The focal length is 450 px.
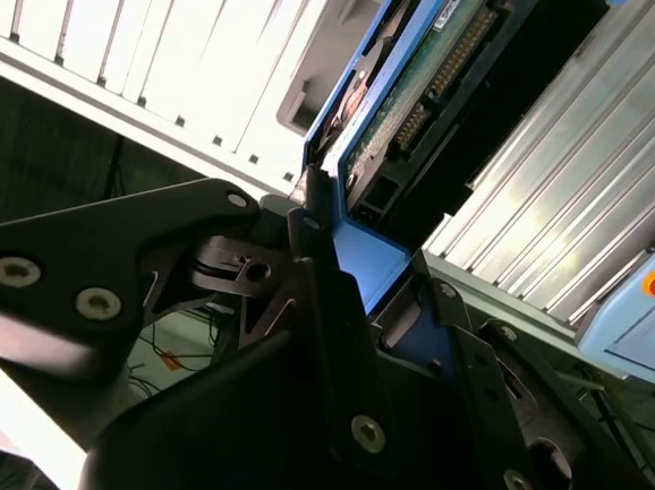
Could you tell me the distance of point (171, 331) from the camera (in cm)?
145.6

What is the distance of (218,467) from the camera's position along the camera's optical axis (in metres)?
0.06

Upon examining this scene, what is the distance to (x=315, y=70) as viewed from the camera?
40.6 cm

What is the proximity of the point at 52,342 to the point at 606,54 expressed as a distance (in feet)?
1.60

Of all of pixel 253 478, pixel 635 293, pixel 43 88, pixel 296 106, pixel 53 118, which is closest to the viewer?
pixel 253 478

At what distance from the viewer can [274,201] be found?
126 mm

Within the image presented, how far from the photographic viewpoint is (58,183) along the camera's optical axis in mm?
1356

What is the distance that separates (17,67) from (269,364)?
0.48 metres

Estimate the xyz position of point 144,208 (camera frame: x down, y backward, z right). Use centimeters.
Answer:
(-0.7, -9.2, -3.8)

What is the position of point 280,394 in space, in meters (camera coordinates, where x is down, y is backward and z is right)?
(0.024, -0.073, -0.008)

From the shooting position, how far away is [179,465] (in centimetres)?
5.7

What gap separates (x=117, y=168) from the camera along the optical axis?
1308 millimetres

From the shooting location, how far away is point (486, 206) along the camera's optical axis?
484mm

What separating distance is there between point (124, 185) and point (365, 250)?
1370 millimetres

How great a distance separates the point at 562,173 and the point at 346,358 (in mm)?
464

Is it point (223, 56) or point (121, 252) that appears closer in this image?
point (121, 252)

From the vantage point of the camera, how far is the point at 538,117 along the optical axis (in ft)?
1.43

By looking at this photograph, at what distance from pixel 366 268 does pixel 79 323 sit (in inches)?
3.49

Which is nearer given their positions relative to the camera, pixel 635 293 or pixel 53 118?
pixel 635 293

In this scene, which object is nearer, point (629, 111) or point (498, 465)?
point (498, 465)

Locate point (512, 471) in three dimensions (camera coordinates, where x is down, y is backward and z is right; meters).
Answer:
(0.038, -0.075, 0.031)

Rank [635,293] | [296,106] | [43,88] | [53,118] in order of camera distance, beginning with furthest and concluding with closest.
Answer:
[53,118]
[635,293]
[43,88]
[296,106]

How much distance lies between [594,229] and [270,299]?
49.2cm
